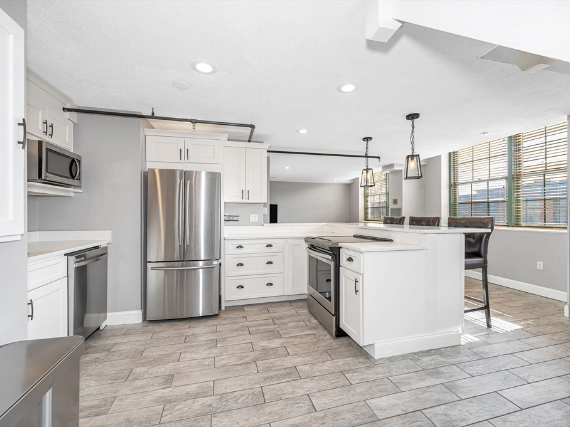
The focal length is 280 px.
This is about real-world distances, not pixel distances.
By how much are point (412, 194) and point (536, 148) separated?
92.3 inches

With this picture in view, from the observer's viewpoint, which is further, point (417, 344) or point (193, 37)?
point (417, 344)

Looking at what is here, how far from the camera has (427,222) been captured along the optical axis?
4219 mm

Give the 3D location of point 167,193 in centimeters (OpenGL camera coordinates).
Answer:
(-132, 23, -317)

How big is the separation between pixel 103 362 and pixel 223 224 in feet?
5.93

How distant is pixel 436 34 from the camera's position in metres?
1.73

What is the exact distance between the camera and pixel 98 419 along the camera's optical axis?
5.42 feet

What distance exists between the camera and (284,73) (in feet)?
7.41

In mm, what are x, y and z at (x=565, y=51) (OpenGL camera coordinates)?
(583, 337, -577)

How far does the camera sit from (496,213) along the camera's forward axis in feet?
15.9

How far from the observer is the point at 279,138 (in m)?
4.25

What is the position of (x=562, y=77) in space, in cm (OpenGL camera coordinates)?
(228, 112, -228)

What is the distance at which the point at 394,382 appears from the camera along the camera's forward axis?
1996mm

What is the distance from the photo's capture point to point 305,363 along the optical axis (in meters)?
2.26

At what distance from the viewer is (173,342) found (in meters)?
2.69

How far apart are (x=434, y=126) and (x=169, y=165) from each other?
134 inches

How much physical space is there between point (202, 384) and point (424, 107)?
3280 mm

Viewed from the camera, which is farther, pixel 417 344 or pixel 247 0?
pixel 417 344

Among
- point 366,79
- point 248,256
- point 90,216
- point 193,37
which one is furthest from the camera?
point 248,256

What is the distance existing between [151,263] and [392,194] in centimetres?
564

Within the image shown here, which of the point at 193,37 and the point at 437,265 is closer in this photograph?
the point at 193,37

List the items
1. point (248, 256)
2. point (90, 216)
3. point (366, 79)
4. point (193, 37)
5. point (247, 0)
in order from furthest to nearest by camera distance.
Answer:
point (248, 256) > point (90, 216) > point (366, 79) > point (193, 37) > point (247, 0)

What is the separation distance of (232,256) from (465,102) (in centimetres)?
316
